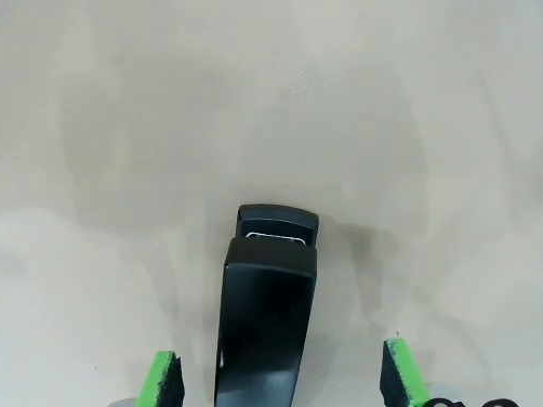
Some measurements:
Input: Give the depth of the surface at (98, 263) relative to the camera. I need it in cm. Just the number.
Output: 17.1
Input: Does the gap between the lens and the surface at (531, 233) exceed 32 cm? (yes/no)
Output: no
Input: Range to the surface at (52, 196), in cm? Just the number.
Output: 16.8
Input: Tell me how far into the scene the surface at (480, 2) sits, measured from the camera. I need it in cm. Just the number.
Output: 15.0
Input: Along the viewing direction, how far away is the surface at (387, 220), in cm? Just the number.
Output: 16.5
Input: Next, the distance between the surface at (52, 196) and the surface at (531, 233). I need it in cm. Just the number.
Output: 23.4
